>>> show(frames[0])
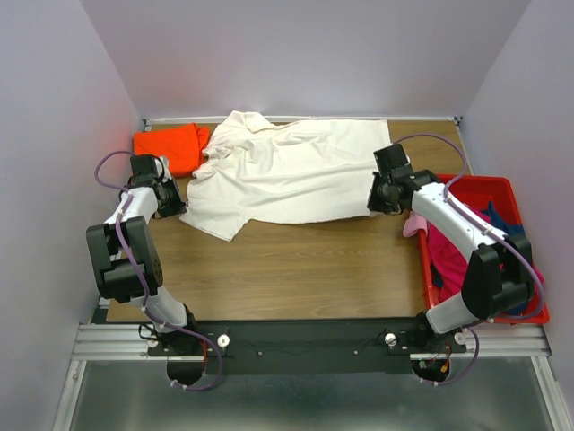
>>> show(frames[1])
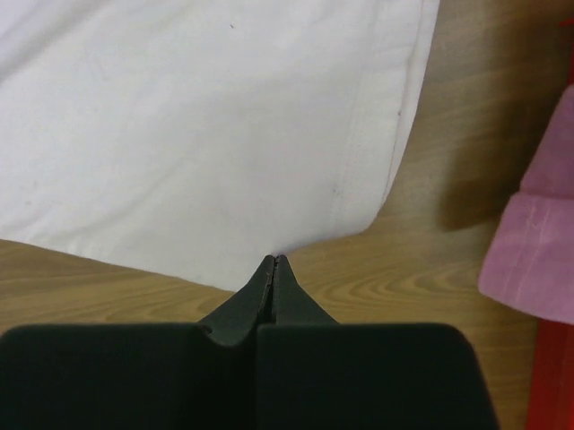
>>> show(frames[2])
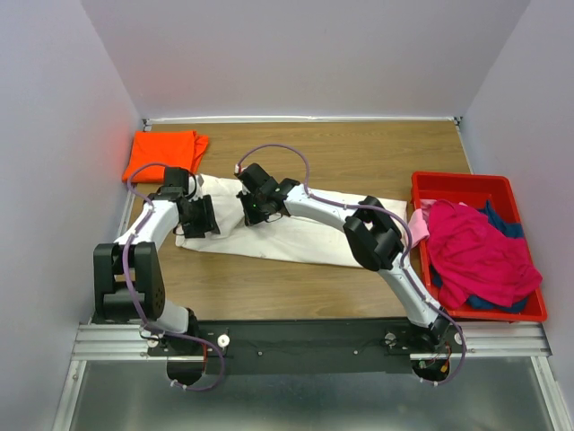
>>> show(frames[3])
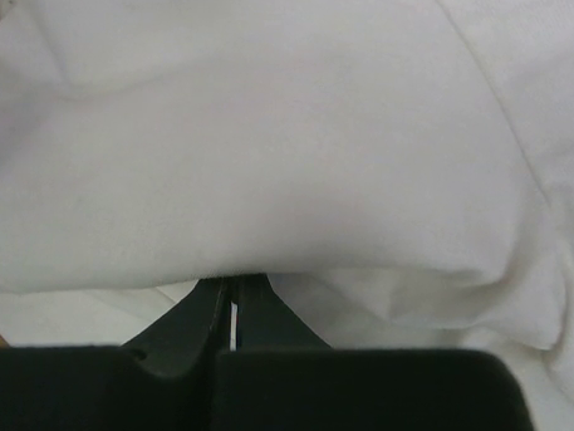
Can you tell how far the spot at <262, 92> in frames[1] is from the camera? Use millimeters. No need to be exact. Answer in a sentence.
The range from the camera to the spot at <262, 92> in frames[1] is 221 mm.

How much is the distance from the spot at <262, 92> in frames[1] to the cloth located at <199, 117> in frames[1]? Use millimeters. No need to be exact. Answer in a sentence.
The spot at <262, 92> in frames[1] and the cloth located at <199, 117> in frames[1] sit about 46 mm from each other.

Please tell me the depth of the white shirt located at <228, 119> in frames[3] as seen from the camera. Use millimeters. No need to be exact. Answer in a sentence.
The camera is separated from the white shirt located at <228, 119> in frames[3] by 118 mm.

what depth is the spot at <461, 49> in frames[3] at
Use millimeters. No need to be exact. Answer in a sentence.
The spot at <461, 49> in frames[3] lies at roughly 112 mm from the camera.

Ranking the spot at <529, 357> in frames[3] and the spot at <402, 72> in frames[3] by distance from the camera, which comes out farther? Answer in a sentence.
As for the spot at <529, 357> in frames[3] and the spot at <402, 72> in frames[3], the farther away is the spot at <529, 357> in frames[3].

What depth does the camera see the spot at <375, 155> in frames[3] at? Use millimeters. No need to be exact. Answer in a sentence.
Measured from the camera, the spot at <375, 155> in frames[3] is 113 mm away.

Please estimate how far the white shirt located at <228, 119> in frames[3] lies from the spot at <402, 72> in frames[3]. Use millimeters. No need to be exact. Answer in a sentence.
Measured in 3D, the distance from the white shirt located at <228, 119> in frames[3] to the spot at <402, 72> in frames[3] is 42 mm.

